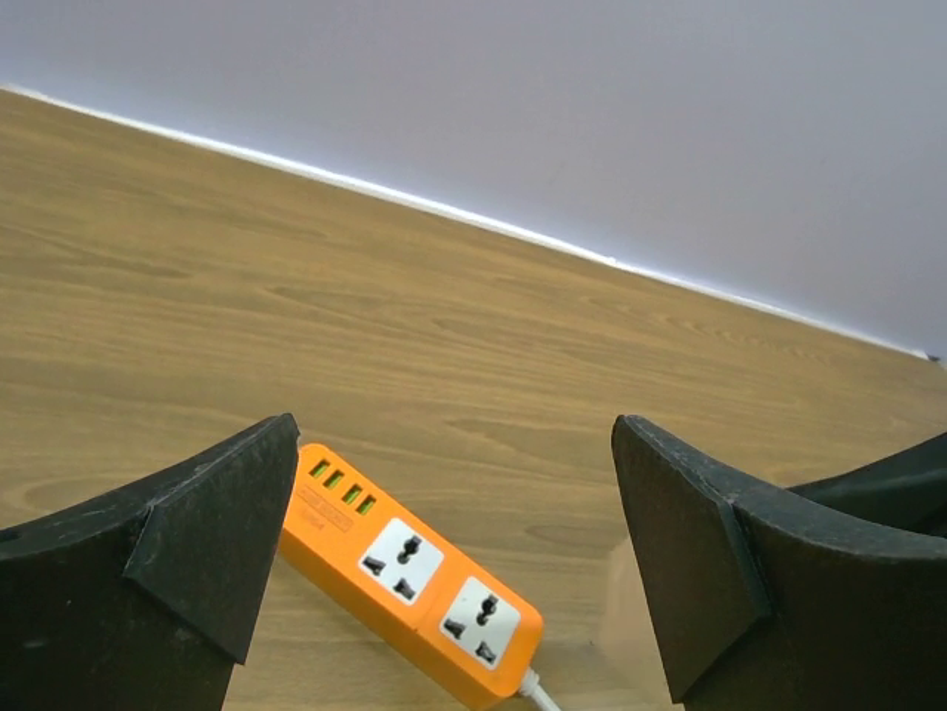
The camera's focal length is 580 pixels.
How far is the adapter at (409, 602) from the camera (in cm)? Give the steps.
Actual size ≈ 5.6 cm
Edge pixels: (382, 637), (455, 547)
Apparent size = sqrt((455 - 382)^2 + (637 - 547)^2) = 116 px
Depth = focal length * actual size / apparent size = 580 * 5.6 / 116 = 28.0 cm
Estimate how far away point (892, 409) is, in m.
0.659
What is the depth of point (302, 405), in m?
0.359
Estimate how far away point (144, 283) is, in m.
0.368
